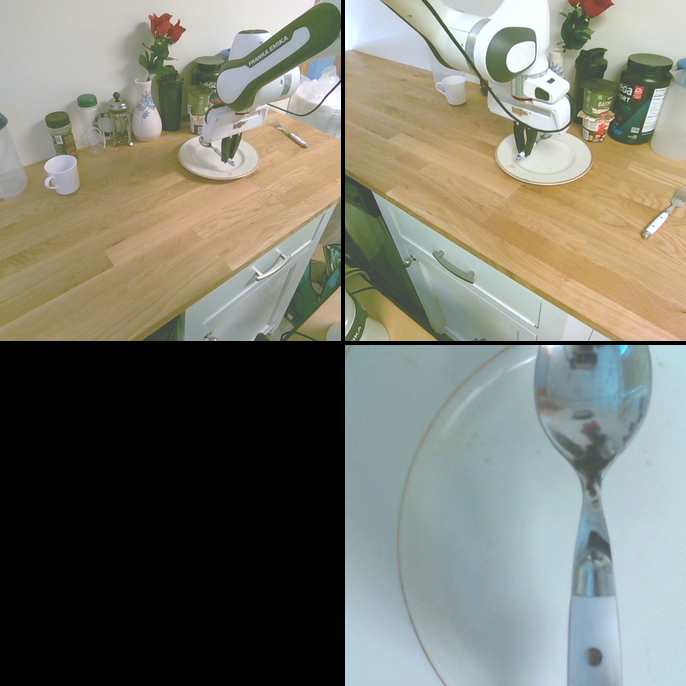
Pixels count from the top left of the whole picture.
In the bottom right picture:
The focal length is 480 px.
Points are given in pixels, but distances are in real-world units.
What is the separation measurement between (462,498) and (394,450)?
0.03 metres

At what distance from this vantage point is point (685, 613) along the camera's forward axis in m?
0.18

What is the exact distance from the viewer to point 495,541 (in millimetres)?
182

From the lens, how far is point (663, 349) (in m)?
0.18

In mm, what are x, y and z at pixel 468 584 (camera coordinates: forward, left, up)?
(180, 18, -26)

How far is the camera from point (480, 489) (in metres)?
0.18

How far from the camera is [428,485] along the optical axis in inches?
7.10

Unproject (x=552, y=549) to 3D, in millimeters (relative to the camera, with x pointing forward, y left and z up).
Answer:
(183, -14, -13)

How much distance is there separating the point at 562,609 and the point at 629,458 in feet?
0.20

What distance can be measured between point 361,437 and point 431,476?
0.03m

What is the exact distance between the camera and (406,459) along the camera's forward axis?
0.18m

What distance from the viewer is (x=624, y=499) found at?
184 mm

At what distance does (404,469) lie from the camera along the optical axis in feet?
0.59

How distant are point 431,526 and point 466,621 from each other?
38 mm
